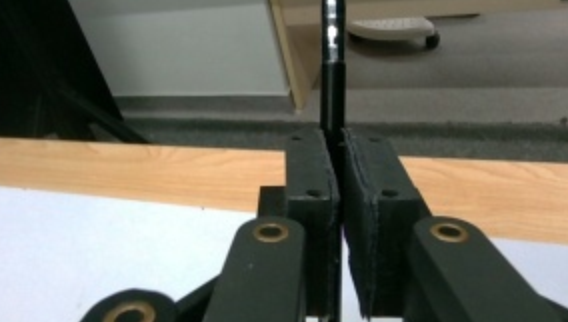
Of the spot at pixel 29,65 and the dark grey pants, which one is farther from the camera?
The camera can't see the dark grey pants from here.
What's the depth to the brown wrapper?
I can't tell, because I don't see any brown wrapper.
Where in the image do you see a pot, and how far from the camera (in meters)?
I don't see any pot in this image.
Find the slim black handle. Give the pixel, then the depth in meters.
333,87, 0.11 metres
